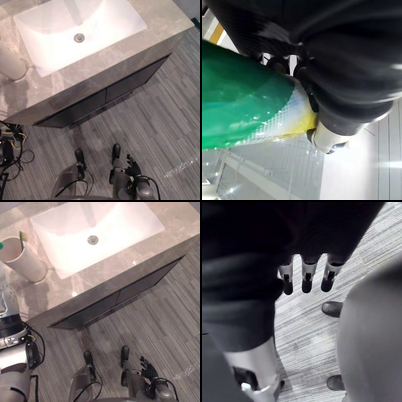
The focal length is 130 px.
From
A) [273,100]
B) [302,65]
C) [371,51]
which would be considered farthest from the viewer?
[302,65]

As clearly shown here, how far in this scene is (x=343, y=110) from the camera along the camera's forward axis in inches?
2.56

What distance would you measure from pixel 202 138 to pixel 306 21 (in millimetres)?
56

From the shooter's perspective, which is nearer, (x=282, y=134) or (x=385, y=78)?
(x=385, y=78)

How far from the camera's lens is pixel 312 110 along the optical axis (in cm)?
8.8

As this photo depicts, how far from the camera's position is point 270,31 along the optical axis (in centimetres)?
7.1

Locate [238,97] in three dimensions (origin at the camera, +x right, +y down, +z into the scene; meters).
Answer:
(-0.026, -0.001, 0.051)

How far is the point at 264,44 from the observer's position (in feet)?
0.270

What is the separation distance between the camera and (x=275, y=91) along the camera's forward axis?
6.5cm

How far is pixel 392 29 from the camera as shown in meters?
0.040

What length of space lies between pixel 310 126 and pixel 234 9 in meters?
0.080

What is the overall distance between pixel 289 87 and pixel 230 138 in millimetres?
39

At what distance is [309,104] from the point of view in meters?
0.084

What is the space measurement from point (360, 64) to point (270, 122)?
0.158ft

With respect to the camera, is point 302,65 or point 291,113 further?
point 302,65

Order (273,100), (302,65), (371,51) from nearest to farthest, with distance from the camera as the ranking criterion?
(371,51) < (273,100) < (302,65)

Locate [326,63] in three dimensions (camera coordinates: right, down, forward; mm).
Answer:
(11, -16, 56)

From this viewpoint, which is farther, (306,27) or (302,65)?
(302,65)

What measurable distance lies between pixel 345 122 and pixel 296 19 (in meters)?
0.059

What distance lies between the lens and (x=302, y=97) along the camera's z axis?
7.8 cm

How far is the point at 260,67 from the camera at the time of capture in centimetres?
6.4

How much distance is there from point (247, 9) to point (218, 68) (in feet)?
0.104

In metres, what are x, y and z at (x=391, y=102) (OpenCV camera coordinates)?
(0.045, 0.001, 0.065)
